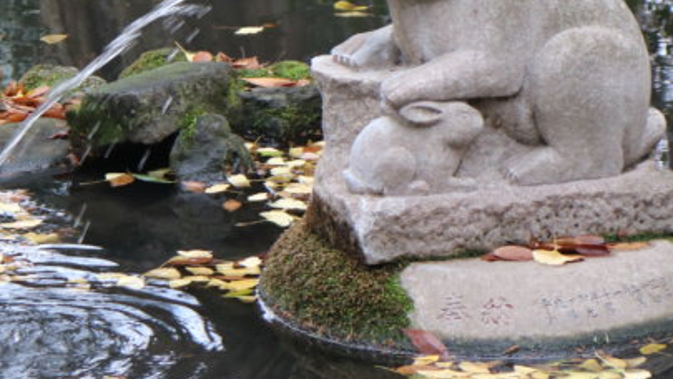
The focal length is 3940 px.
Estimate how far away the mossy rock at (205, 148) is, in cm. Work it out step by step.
Opposite edges: (168, 155), (251, 155)
Physical span: about 25.2 cm
Span in pixels = 251 - 168 = 83 px
Distance from the camera = focal length * physical span / span in pixels = 3940 * 25.2 / 83 = 1196.2 cm
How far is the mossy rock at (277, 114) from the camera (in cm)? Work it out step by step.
Opposite edges: (232, 115), (322, 114)
Physical span: about 28.7 cm
Span in pixels = sqrt((322 - 232)^2 + (115 - 114)^2) = 90 px
Distance from the camera = focal length * physical span / span in pixels = 3940 * 28.7 / 90 = 1256.4 cm
